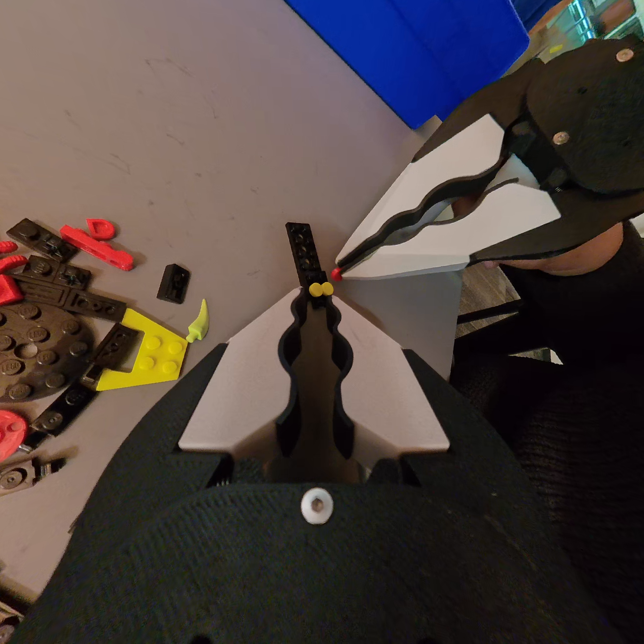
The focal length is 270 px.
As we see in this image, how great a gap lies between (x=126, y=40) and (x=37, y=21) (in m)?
0.032

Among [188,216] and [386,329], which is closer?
[188,216]

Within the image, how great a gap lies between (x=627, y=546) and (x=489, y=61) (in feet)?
1.078

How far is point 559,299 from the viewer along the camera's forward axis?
0.242 m

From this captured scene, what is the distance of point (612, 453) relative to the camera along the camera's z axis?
0.157m

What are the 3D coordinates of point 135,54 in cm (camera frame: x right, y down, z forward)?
(-9.1, -13.0, 13.1)

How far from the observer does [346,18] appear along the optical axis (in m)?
0.211

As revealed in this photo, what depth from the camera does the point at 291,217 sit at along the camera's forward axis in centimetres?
16.6

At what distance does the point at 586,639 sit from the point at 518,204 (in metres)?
0.142

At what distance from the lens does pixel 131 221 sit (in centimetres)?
11.5

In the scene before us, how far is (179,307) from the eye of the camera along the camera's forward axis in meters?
0.118

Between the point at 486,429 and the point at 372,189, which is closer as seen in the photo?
the point at 486,429

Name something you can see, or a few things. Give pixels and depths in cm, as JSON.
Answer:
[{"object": "blue bin", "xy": [411, 52], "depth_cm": 22.3}, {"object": "small black plate", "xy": [173, 283], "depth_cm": 11.6}, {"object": "long black studded plate", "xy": [302, 248], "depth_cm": 16.2}, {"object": "yellow wedge plate", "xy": [153, 352], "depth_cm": 10.6}]

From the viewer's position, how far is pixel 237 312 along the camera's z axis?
0.133m

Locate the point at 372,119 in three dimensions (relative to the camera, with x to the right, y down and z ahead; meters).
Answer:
(0.046, -0.184, 0.245)

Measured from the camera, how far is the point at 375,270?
0.146 metres

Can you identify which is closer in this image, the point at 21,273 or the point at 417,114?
the point at 21,273

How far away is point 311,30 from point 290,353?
27.6cm
